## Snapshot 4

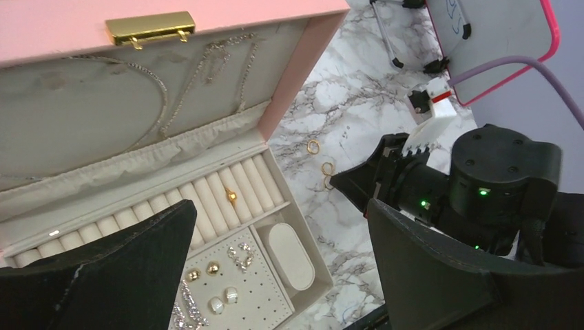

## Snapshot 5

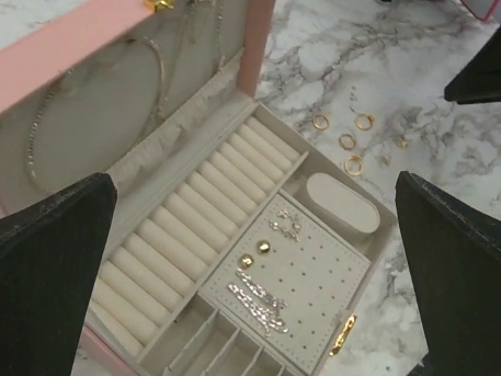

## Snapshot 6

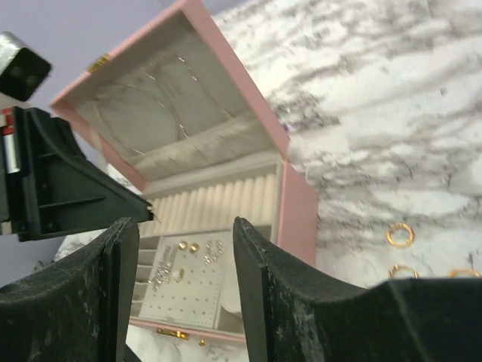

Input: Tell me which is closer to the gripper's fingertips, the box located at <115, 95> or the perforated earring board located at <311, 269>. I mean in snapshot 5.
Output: The box.
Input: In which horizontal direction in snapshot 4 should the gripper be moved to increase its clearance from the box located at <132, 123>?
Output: Right.
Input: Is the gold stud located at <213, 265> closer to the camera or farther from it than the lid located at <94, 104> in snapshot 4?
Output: Farther.
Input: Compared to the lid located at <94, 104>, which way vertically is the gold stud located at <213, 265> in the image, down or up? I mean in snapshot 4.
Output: Down.
